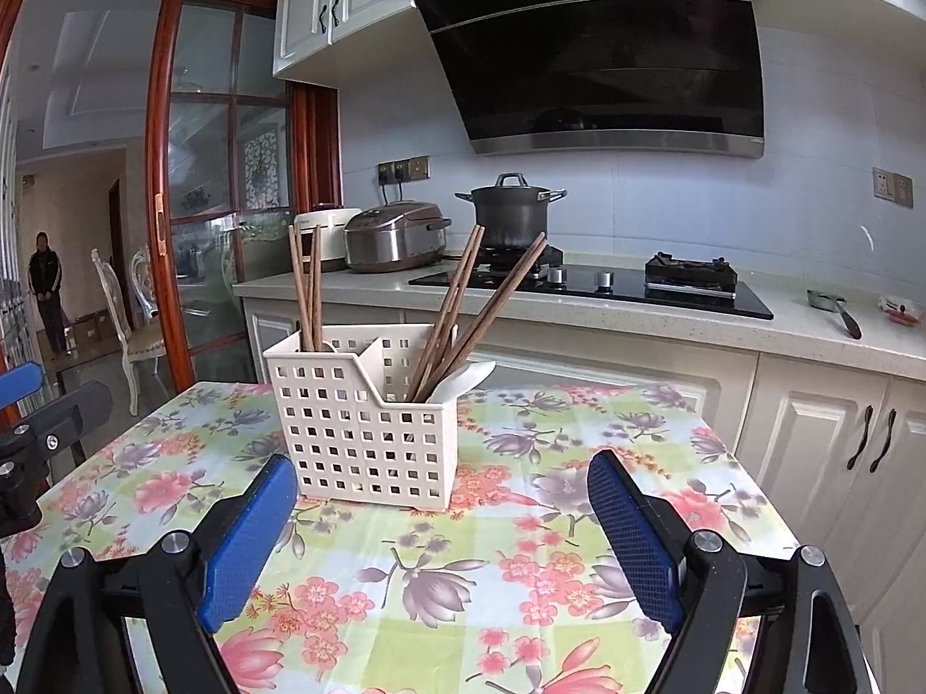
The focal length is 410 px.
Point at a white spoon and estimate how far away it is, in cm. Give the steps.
Pixel: (458, 384)
Endpoints: (427, 402), (494, 362)
Size in pixels = sqrt((494 - 427)^2 + (402 - 362)^2) = 78 px
Actual size: about 6.1 cm
Distance = focal length * actual size / size in pixels = 410 * 6.1 / 78 = 32.1 cm
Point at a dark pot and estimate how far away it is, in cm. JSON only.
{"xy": [512, 214], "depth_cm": 94.4}
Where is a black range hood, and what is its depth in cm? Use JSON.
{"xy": [607, 36], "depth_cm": 73.6}
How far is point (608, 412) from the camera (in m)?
0.495
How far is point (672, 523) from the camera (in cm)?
7.2
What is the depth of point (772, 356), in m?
0.512
